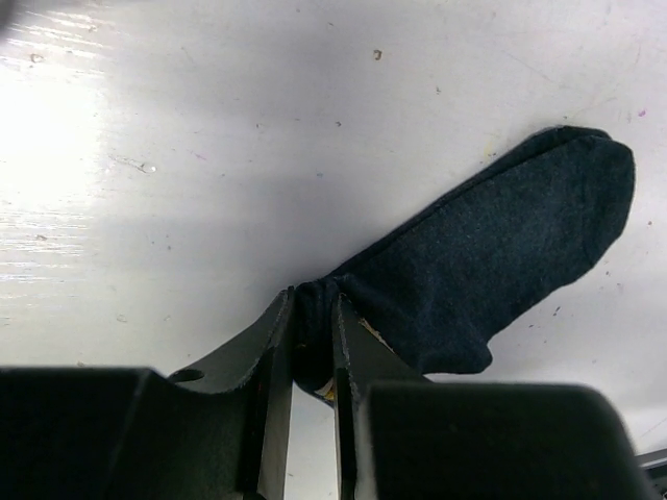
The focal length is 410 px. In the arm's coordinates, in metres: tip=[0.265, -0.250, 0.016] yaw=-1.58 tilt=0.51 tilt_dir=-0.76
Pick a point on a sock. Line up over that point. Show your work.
Sock: pixel (522, 229)
Going straight down, the gripper lands at: (315, 301)
Error right in the picture ≈ 0.090 m
Error up in the picture ≈ 0.014 m
Picture right, in the arm's axes = (cos(yaw), sin(yaw)) = (cos(-1.58), sin(-1.58)) = (-0.009, -1.000)
Picture up, in the arm's axes = (-sin(yaw), cos(yaw)) = (1.000, -0.009)
Move = error right × picture right + error up × picture up = 0.090 × (-0.009, -1.000) + 0.014 × (1.000, -0.009) = (0.013, -0.090) m
Goal = tip + move = (0.265, -0.250) + (0.013, -0.090) = (0.278, -0.340) m
Length of the move = √(0.013² + (-0.090)²) = 0.091 m
Lined up already (within 0.02 m)? 0.091 ≥ 0.02, so no
